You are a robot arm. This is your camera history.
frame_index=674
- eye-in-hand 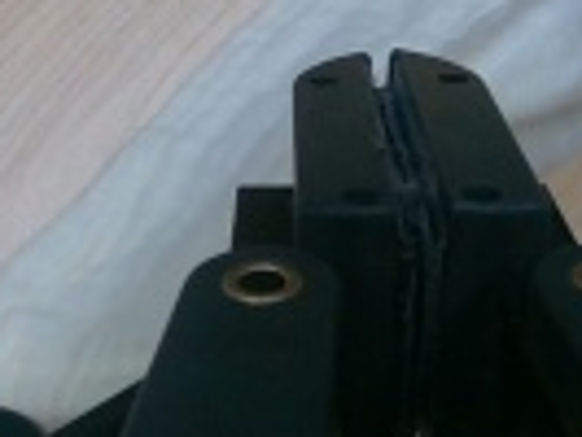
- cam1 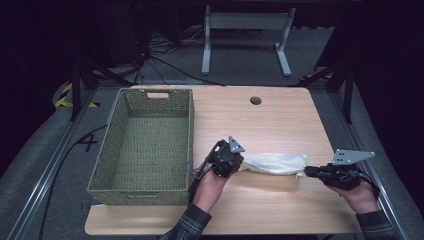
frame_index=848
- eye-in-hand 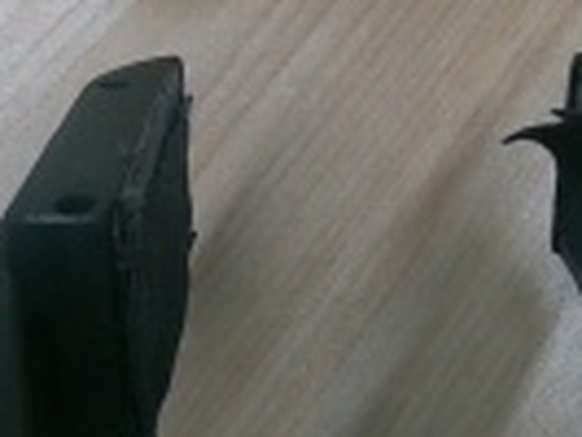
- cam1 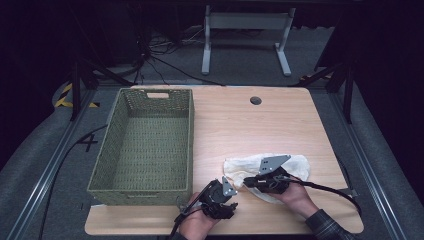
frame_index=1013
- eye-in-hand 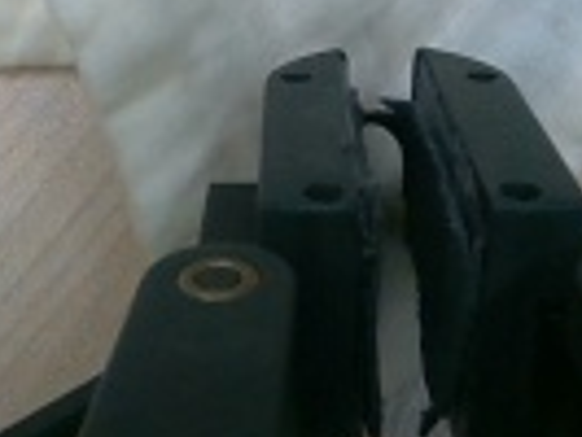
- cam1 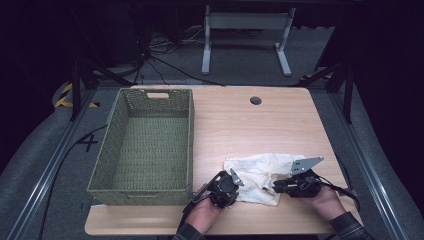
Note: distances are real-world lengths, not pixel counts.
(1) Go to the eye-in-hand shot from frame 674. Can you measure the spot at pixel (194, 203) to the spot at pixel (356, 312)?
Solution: 4.2 inches
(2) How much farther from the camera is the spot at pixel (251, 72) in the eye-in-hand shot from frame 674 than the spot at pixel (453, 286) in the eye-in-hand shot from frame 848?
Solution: 3.5 inches
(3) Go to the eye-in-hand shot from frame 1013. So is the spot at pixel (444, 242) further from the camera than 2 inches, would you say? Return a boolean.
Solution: true
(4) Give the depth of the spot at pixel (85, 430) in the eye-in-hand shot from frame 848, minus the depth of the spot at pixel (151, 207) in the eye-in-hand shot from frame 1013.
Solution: -1.2 inches
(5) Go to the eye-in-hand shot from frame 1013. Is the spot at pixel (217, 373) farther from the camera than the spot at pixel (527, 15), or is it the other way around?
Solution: the spot at pixel (527, 15)
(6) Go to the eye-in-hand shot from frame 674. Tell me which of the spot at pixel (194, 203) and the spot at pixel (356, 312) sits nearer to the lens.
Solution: the spot at pixel (356, 312)
